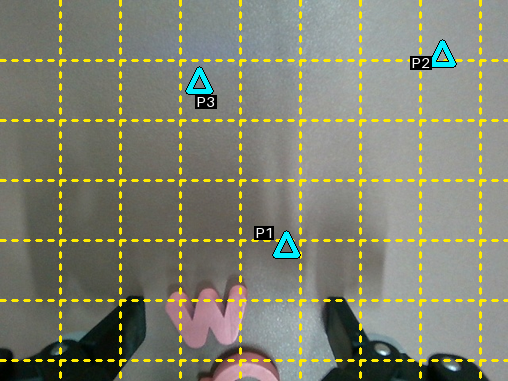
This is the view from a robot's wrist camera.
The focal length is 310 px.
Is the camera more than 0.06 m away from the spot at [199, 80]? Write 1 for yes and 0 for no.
1
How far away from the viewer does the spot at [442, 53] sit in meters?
approximately 0.129 m
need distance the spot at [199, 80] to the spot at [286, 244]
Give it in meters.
approximately 0.080 m
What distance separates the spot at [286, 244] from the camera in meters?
approximately 0.139 m
